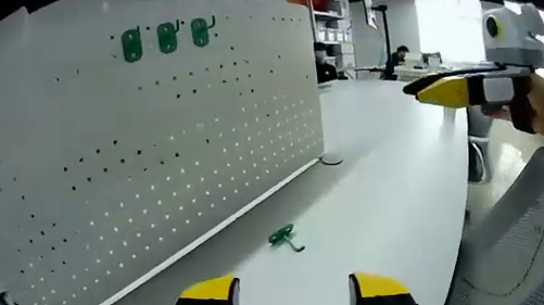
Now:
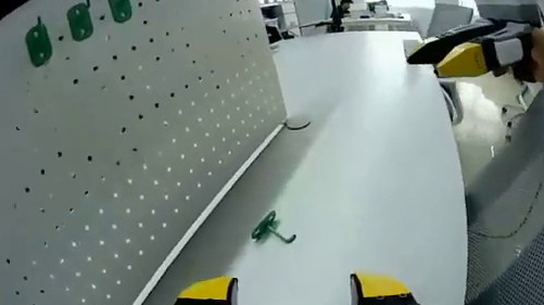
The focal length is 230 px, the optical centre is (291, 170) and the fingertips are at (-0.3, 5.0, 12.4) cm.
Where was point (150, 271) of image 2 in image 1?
[163, 257]
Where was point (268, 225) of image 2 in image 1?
[284, 234]
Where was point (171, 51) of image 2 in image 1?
[235, 78]
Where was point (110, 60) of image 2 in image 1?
[186, 74]
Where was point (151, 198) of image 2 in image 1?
[181, 197]
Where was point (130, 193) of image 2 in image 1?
[165, 189]
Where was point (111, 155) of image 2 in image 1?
[158, 154]
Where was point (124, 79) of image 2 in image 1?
[195, 93]
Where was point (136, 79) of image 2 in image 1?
[204, 95]
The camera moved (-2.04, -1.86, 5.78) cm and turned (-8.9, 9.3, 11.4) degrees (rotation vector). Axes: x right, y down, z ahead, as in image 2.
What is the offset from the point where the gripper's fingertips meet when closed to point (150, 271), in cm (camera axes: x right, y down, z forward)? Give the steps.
In image 1: (163, 257)
Lens distortion: too large to triangulate
Depth by eye ≈ 24.0 cm
Right of the camera ≈ -18.6 cm
Down from the camera ≈ 13.4 cm
Offset = (right, down, depth) − fingertips = (-18.6, 13.4, 24.0) − (-0.3, 5.0, 12.4) = (-18.3, 8.4, 11.6) cm
Is that point where the fingertips would close? no
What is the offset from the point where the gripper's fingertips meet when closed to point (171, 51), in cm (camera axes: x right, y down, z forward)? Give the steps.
In image 1: (235, 78)
Lens distortion: too large to triangulate
Depth by eye ≈ 22.9 cm
Right of the camera ≈ -14.9 cm
Down from the camera ≈ -14.7 cm
Offset = (right, down, depth) − fingertips = (-14.9, -14.7, 22.9) − (-0.3, 5.0, 12.4) = (-14.6, -19.7, 10.5) cm
Is that point where the fingertips would close? no
